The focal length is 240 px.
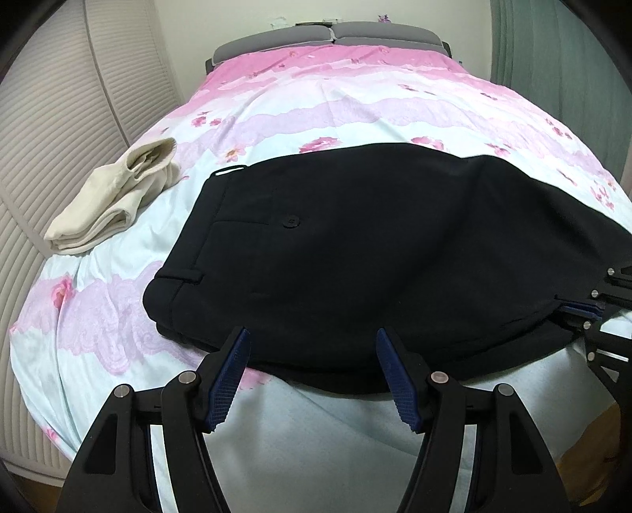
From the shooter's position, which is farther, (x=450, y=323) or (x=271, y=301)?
(x=271, y=301)

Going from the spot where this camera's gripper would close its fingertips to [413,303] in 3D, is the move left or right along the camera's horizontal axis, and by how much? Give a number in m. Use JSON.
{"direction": "right", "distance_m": 0.063}

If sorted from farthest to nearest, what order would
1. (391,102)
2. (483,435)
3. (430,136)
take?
(391,102) > (430,136) > (483,435)

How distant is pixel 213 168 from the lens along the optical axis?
0.36 metres

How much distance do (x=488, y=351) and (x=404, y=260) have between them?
84 mm

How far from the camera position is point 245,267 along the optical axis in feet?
0.59

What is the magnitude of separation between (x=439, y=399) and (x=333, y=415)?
0.310ft

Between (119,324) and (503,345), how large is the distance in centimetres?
34.9

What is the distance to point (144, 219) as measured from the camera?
28.6cm

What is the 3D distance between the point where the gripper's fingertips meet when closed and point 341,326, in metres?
0.02

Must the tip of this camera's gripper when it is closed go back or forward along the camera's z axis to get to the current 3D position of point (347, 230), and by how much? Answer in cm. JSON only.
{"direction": "forward", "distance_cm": 5.2}

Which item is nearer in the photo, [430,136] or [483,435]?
[483,435]

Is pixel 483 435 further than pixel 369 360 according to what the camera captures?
No

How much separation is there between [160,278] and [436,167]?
10.29 inches

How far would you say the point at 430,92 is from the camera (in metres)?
0.45

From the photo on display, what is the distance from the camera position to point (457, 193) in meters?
0.16

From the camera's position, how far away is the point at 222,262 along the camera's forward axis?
0.613 feet

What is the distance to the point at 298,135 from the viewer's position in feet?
1.20

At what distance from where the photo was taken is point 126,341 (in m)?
0.19

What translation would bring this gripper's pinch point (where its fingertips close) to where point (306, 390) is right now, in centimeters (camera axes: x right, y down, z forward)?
(-0.5, 4.6, 1.5)

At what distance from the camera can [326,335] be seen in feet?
0.47

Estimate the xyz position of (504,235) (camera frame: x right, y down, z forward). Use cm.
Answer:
(15.5, -2.6, 15.3)

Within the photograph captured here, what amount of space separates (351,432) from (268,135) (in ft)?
1.47

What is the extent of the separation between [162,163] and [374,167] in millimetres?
361

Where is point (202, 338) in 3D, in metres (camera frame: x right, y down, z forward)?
(-0.080, 0.051, 0.155)

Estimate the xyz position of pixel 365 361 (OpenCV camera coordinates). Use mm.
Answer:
(30, 57, 137)

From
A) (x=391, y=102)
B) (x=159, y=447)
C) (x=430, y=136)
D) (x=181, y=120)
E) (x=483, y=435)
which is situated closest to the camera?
(x=483, y=435)
